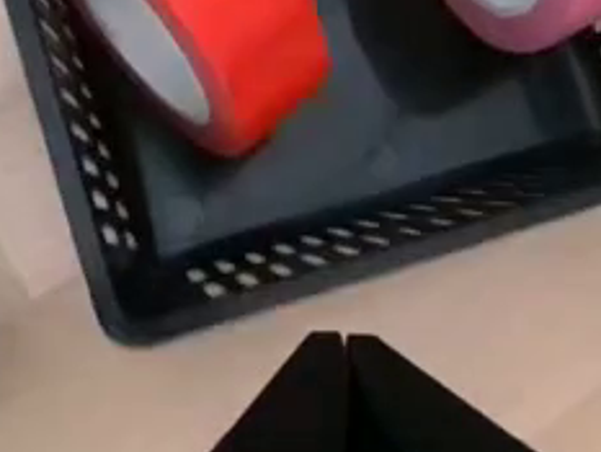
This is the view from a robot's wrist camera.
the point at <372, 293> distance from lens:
21 cm
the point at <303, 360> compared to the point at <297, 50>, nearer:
the point at <303, 360>
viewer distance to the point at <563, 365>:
22 cm
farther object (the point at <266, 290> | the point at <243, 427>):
the point at <266, 290>
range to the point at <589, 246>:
23 cm
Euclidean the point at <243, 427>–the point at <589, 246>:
17 cm
